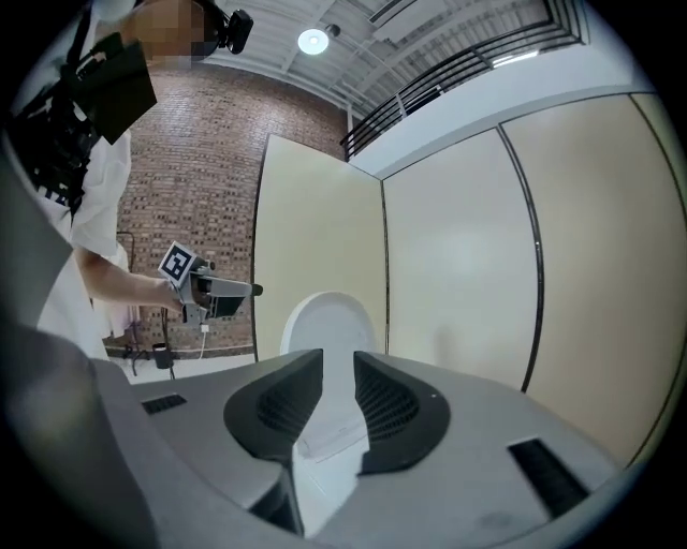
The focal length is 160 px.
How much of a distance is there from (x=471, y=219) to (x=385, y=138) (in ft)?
6.519

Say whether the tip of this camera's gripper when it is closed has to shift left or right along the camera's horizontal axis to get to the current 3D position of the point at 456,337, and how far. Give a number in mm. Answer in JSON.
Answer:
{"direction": "right", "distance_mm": 628}

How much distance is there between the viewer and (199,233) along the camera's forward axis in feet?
5.235

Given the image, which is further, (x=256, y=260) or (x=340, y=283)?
(x=340, y=283)

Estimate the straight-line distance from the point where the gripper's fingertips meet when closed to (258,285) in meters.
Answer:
0.305

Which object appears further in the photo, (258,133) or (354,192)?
(258,133)

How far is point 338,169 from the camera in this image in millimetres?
922

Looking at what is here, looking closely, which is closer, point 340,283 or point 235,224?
point 340,283

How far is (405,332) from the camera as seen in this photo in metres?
0.985

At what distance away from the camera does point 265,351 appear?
2.120 ft

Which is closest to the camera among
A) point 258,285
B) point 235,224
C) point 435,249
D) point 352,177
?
point 258,285

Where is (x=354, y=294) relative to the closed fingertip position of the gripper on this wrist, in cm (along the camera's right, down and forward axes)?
(10.1, 7.7, 84.5)

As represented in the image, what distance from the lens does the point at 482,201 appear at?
60.7cm

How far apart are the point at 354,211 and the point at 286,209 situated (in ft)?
1.444

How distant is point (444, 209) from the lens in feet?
2.556

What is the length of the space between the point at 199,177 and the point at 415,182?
251.8cm

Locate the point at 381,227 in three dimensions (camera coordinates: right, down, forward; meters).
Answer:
(0.307, -0.322, 1.122)

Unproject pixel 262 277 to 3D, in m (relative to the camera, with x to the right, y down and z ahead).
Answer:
(-0.328, 0.020, 0.660)

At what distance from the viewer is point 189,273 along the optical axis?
223 millimetres

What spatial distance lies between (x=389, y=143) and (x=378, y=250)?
180.3cm

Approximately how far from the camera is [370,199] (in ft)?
3.528

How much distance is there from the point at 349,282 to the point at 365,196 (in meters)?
0.604

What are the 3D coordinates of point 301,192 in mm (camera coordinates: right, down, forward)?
(-195, -414, 777)

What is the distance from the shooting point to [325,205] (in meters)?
0.860

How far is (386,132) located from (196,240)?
2.886 meters

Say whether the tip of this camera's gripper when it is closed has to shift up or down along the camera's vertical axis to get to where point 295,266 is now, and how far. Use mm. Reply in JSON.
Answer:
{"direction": "up", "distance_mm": 81}

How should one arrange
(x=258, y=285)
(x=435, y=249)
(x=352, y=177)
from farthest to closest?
1. (x=352, y=177)
2. (x=435, y=249)
3. (x=258, y=285)
